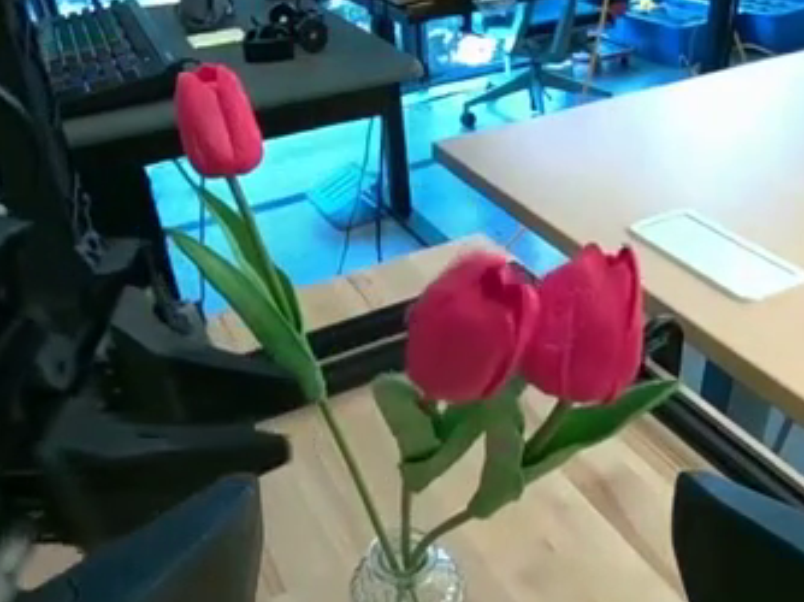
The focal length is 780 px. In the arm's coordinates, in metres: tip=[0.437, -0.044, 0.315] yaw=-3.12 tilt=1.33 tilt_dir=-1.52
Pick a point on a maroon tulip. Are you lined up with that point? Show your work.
Maroon tulip: pixel (477, 307)
Spot straight below the gripper: below the picture
Gap right in the picture ≈ 0.006 m
Gap up in the picture ≈ 0.098 m
Picture right, in the arm's axes = (cos(yaw), sin(yaw)) = (cos(-3.12), sin(-3.12)) = (-1.000, -0.022)
Picture up, in the arm's axes = (-sin(yaw), cos(yaw)) = (0.022, -1.000)
Move = gap right × picture right + gap up × picture up = 0.006 × (-1.000, -0.022) + 0.098 × (0.022, -1.000) = (-0.004, -0.098) m
New position = tip + move = (0.437, -0.044) + (-0.004, -0.098) = (0.433, -0.142) m
Distance to move = √((-0.004)² + (-0.098)²) = 0.098 m
Lined up (within 0.02 m)? 0.098 ≥ 0.02, so no
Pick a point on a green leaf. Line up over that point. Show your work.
Green leaf: pixel (590, 422)
Spot straight below the gripper: below the picture
Gap right in the picture ≈ 0.042 m
Gap up in the picture ≈ 0.121 m
Picture right, in the arm's axes = (cos(yaw), sin(yaw)) = (cos(-3.12), sin(-3.12)) = (-1.000, -0.022)
Picture up, in the arm's axes = (-sin(yaw), cos(yaw)) = (0.022, -1.000)
Move = gap right × picture right + gap up × picture up = 0.042 × (-1.000, -0.022) + 0.121 × (0.022, -1.000) = (-0.039, -0.122) m
New position = tip + move = (0.437, -0.044) + (-0.039, -0.122) = (0.398, -0.166) m
Distance to move = √((-0.039)² + (-0.122)²) = 0.128 m
Lined up already (within 0.02 m)? 0.128 ≥ 0.02, so no
